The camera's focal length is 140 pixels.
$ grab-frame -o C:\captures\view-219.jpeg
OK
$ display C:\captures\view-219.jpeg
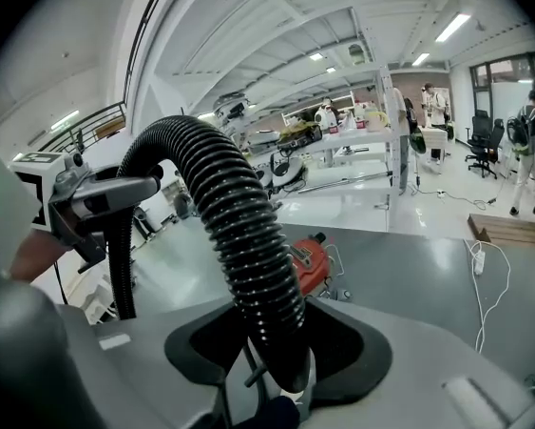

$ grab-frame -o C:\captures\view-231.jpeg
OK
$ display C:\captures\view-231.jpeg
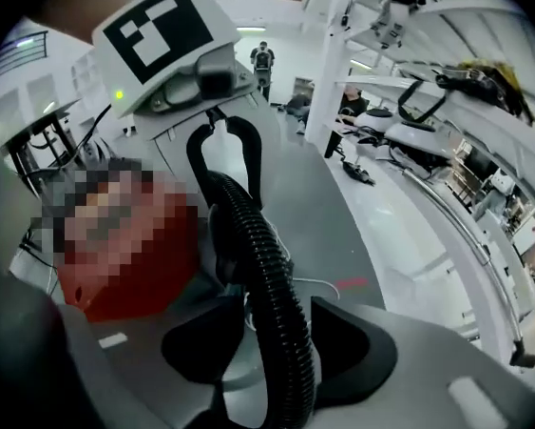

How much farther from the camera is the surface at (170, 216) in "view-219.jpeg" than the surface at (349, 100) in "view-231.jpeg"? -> 2.79 metres
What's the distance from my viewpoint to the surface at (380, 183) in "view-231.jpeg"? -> about 1.30 metres
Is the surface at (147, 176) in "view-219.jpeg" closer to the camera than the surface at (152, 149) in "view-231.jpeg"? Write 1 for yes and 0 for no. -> 0
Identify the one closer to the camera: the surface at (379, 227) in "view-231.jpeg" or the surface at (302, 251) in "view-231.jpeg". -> the surface at (302, 251) in "view-231.jpeg"
